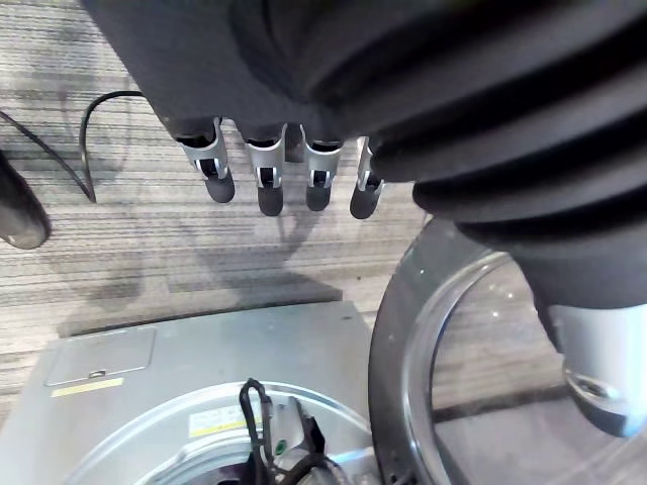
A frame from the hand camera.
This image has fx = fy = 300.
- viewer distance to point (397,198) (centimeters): 62.8
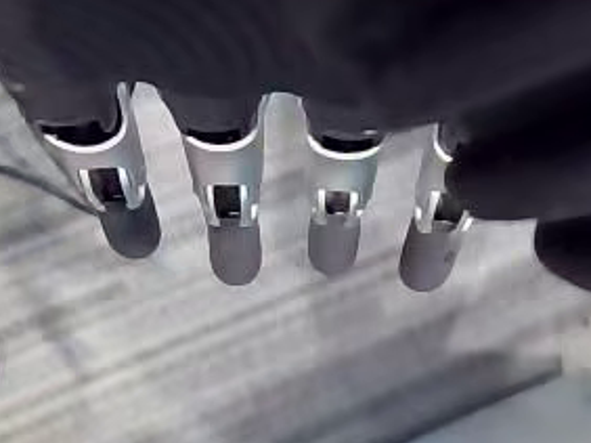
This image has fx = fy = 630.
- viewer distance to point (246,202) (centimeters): 18.8
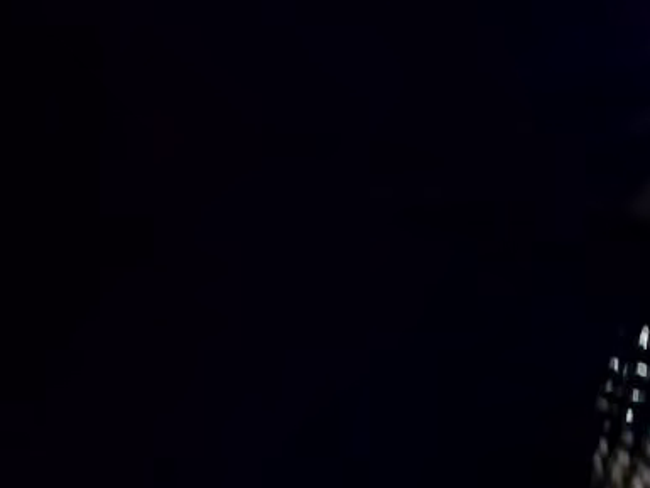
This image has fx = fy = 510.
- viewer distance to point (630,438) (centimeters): 6.1
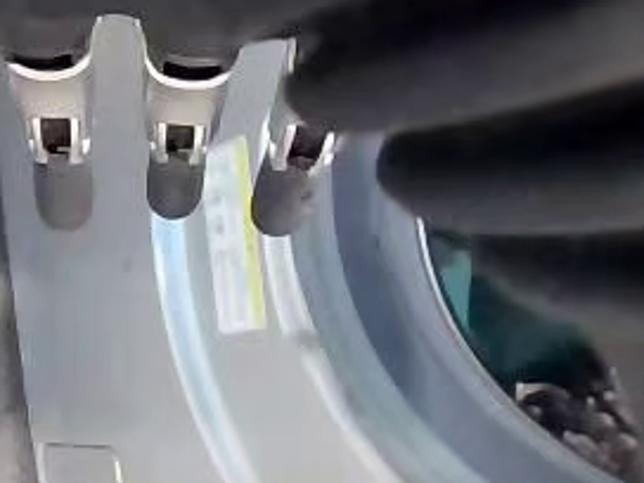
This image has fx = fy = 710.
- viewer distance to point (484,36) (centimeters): 6.4
